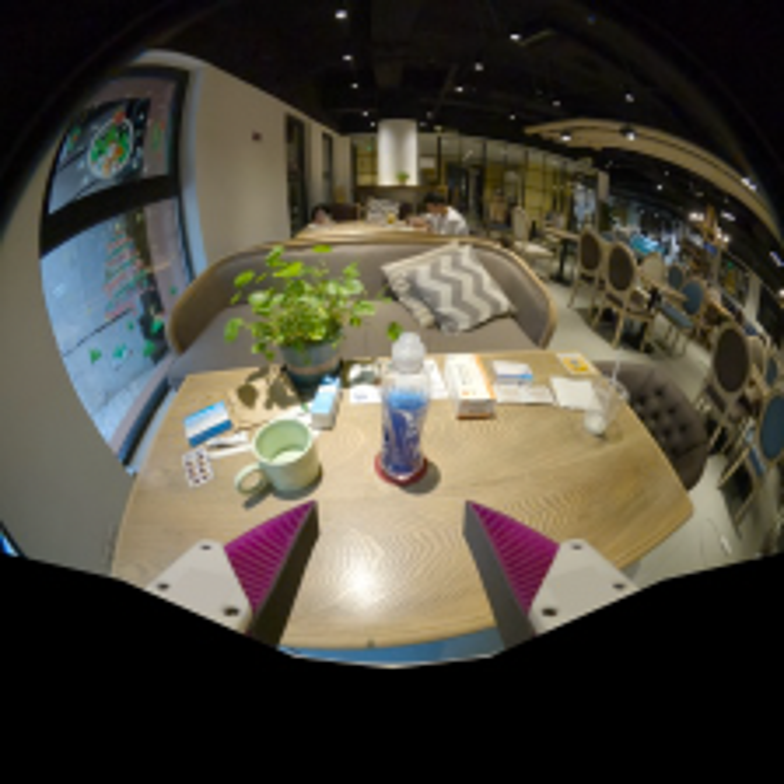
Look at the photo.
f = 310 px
In this picture, how far from the camera is the potted plant at pixel <306, 316>? Answer: 552 millimetres.
how wide would u say the blue bottle at pixel <407, 386> is Answer: 53 millimetres.
